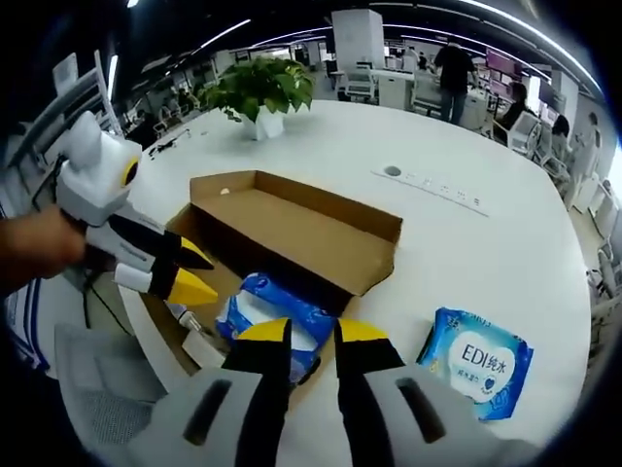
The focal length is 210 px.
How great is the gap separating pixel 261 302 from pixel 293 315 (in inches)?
1.59

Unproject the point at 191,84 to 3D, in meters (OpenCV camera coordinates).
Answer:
(-3.822, -4.656, 4.451)

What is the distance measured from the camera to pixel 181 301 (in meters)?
0.140

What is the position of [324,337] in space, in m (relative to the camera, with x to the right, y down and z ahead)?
(0.012, 0.102, 0.176)

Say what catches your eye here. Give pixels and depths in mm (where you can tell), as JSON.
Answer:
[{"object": "grey chair", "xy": [107, 409]}, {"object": "EDI pack", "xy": [481, 362]}, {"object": "potted plant", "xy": [258, 92], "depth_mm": 491}, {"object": "inner pack", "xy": [272, 306], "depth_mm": 204}]

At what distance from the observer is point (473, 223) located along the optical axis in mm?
305

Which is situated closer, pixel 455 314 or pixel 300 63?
pixel 455 314

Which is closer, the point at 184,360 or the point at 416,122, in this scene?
the point at 184,360

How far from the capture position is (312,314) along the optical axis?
19.4cm

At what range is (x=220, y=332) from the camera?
20.8 cm

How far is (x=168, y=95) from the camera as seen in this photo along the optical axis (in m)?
4.151

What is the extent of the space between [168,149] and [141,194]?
46.4cm

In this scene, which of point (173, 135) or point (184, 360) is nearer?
point (184, 360)

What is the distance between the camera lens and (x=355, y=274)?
0.196 m

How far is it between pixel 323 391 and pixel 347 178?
15.52 inches

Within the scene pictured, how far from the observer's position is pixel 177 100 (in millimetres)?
4409

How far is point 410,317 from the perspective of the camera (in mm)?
222

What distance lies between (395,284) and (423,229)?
0.123 m
